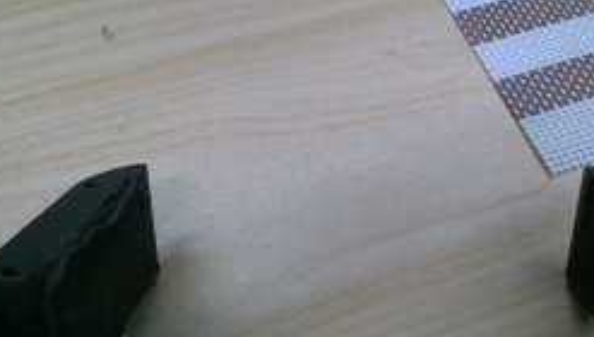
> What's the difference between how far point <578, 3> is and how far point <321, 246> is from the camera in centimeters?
3
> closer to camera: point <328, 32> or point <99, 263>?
point <99, 263>
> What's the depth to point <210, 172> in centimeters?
11
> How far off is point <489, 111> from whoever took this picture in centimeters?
12
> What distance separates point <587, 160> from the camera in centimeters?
11
